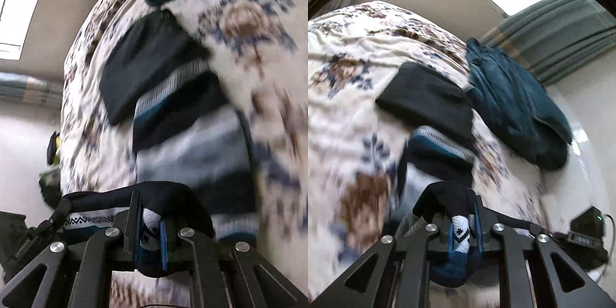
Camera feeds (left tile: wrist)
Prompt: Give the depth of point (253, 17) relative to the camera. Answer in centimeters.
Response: I'd estimate 22.2 centimeters.

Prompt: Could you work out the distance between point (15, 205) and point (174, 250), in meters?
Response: ~2.111 meters

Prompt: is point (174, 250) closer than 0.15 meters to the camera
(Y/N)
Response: Y

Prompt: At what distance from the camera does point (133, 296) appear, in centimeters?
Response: Its depth is about 38.3 centimeters.

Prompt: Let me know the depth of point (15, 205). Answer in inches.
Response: It's 57.6 inches away.

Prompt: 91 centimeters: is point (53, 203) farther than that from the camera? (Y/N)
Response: Y

